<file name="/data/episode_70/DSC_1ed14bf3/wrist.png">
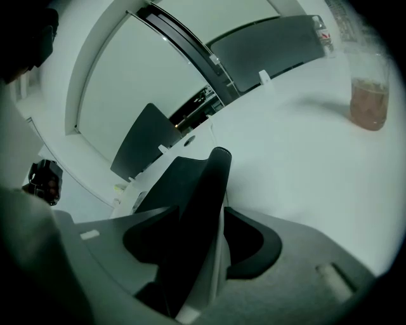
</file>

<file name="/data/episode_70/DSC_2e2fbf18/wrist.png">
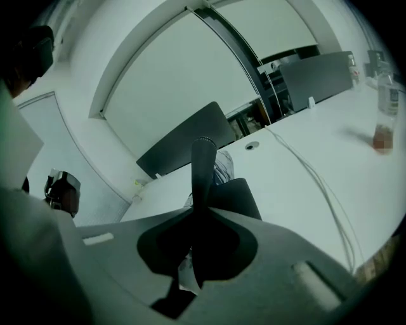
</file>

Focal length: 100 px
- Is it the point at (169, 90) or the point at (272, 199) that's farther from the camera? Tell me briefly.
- I think the point at (169, 90).
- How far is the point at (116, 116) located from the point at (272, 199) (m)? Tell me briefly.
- Around 1.074 m.
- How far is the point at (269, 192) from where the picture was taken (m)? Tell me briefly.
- 0.175 m.
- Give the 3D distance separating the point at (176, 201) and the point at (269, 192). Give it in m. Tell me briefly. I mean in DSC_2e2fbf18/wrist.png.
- roughly 0.349 m
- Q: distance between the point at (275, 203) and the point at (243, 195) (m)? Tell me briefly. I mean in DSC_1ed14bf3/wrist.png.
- Looks like 0.041 m.
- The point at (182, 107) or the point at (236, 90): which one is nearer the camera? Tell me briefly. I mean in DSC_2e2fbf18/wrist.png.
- That's the point at (236, 90).
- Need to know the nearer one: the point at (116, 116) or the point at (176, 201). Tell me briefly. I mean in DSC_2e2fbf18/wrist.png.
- Looks like the point at (176, 201).
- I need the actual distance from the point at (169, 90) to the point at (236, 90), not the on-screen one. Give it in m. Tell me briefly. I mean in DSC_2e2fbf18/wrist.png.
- About 0.411 m apart.
